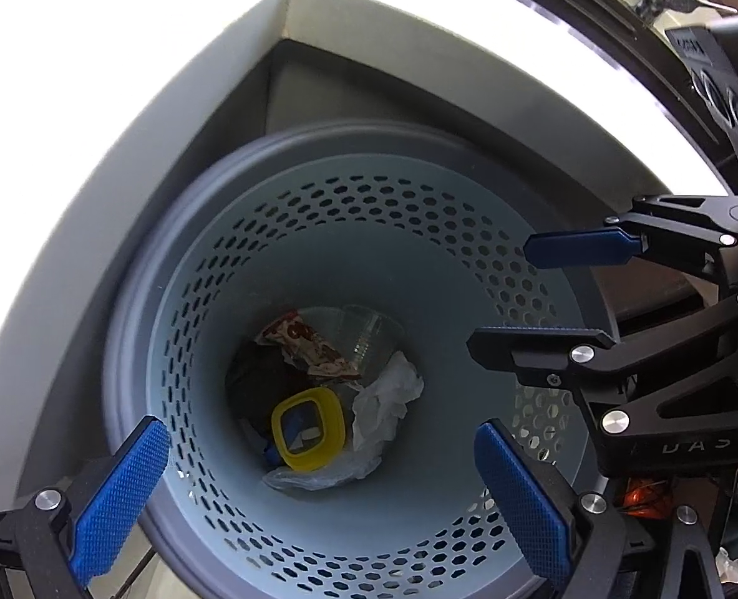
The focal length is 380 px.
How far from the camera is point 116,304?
0.409 feet

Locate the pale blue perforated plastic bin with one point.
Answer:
(259, 283)

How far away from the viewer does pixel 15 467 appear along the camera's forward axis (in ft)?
0.23

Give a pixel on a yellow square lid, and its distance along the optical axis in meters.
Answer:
(308, 427), 0.331 meters

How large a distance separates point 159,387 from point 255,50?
0.502 ft

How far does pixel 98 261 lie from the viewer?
93 mm

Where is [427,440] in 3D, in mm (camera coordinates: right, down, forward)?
(55, 127, 330)

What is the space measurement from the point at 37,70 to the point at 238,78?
8.2 centimetres

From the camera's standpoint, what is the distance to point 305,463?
0.30 metres

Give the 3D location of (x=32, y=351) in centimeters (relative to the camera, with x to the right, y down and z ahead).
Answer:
(-8.6, 1.3, 7.0)

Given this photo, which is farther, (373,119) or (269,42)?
(373,119)

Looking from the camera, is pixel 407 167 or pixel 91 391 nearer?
pixel 91 391

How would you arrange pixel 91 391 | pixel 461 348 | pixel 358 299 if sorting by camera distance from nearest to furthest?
pixel 91 391 → pixel 461 348 → pixel 358 299

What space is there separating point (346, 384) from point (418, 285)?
112mm

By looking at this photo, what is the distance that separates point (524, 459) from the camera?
3.44 inches

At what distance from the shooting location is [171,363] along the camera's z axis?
16.9cm

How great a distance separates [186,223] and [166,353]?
0.208 feet

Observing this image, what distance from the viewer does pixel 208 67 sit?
104mm

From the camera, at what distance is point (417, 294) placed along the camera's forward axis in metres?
0.34
